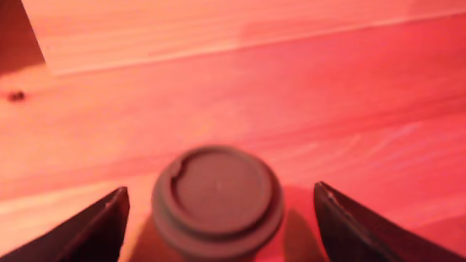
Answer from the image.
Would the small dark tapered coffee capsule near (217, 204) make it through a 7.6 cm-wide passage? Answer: Yes.
